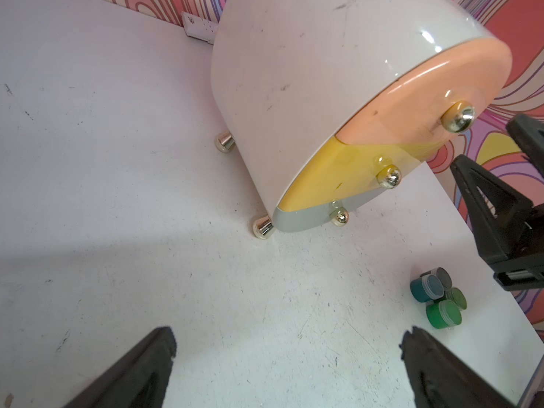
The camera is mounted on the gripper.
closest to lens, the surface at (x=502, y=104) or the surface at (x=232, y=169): The surface at (x=232, y=169)
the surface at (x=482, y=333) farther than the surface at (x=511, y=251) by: 8.8 inches
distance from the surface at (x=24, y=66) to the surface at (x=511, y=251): 19.3 inches
